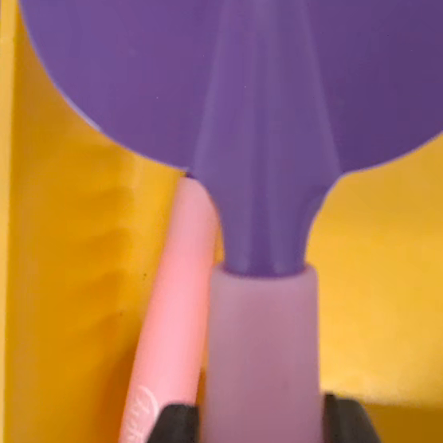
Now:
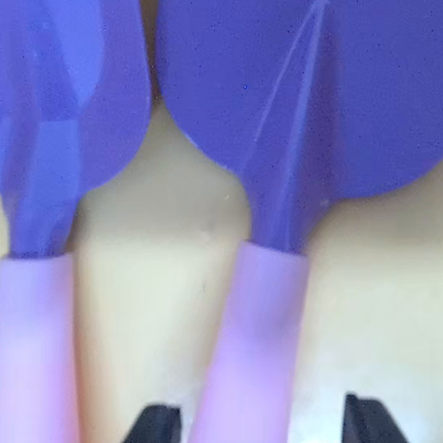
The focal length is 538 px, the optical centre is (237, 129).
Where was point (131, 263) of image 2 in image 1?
hidden
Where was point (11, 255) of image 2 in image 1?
[177, 185]
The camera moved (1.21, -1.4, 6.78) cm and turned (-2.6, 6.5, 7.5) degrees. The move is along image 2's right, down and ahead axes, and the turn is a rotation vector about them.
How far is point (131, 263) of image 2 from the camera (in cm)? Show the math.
Match in image 1: hidden, so can't triangulate
Depth ≈ 14.0 cm
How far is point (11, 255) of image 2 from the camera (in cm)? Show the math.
Match in image 1: (177, 185)
Lens distortion: small, but non-square pixels can throw off triangulation
Depth ≈ 13.1 cm
